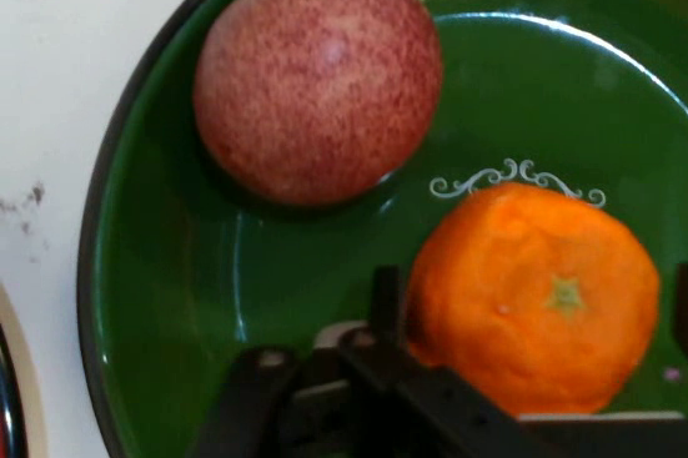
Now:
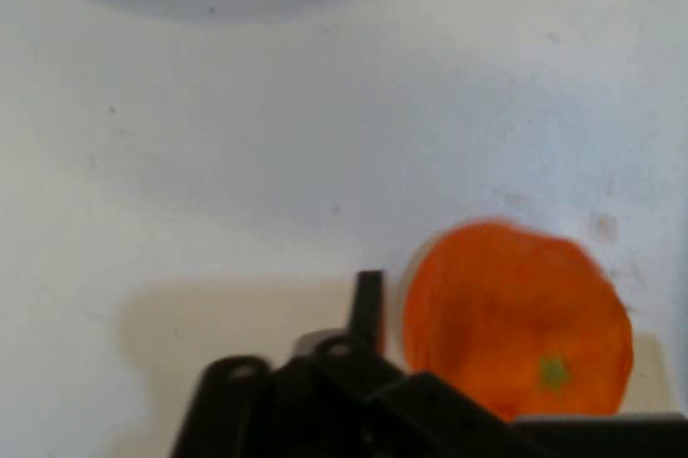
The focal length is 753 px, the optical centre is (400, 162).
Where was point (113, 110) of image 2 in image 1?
out of view
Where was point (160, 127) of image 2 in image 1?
out of view
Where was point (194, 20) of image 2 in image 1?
out of view
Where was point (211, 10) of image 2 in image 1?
out of view
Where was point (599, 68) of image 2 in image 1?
out of view
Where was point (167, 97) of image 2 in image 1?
out of view
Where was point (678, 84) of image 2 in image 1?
out of view
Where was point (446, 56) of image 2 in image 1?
out of view
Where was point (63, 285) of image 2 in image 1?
out of view
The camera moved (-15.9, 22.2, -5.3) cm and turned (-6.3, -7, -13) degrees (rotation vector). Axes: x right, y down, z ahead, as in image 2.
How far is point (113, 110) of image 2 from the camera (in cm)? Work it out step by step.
In image 1: out of view, so can't triangulate
Depth ≈ 25.3 cm
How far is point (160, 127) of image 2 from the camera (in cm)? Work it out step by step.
In image 1: out of view, so can't triangulate
Depth ≈ 25.2 cm
